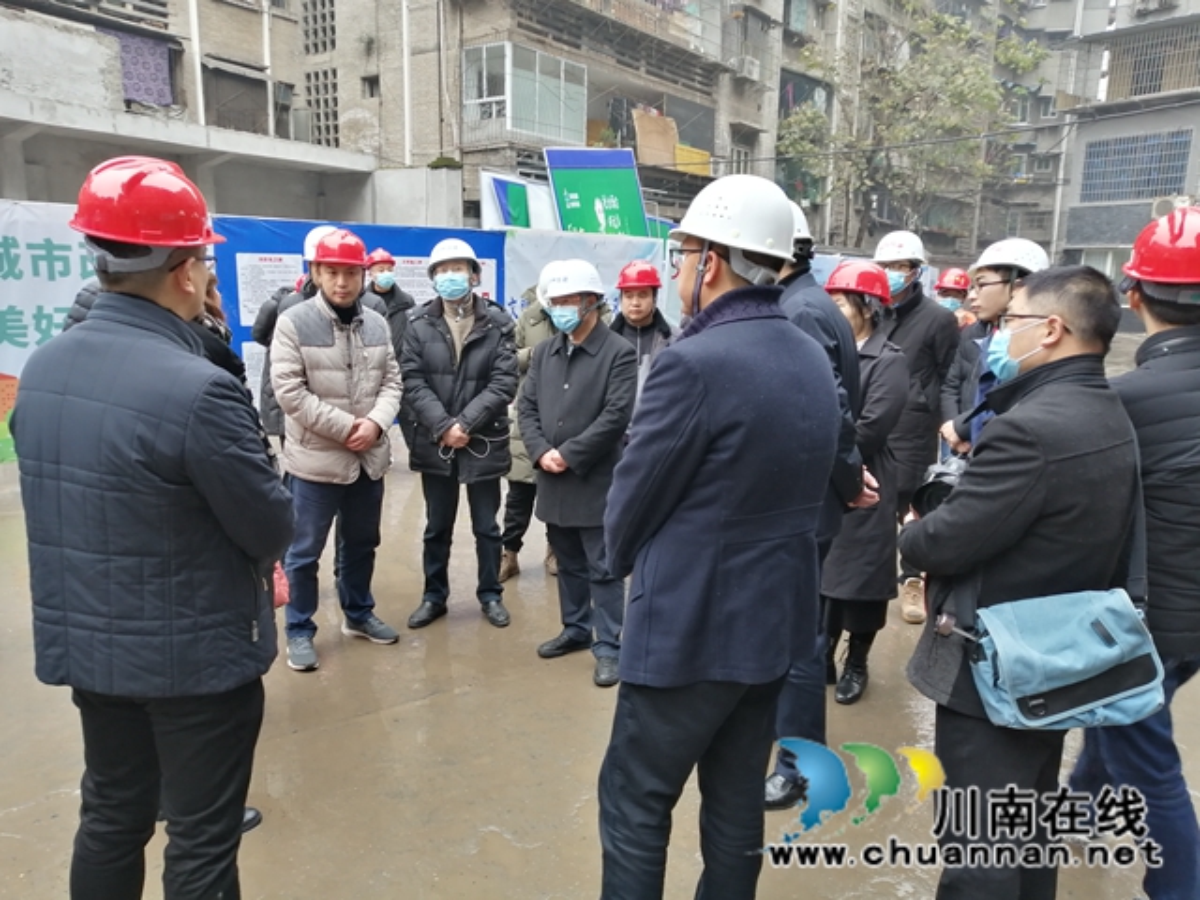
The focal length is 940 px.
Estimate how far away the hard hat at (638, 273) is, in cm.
430.0
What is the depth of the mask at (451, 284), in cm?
405.0
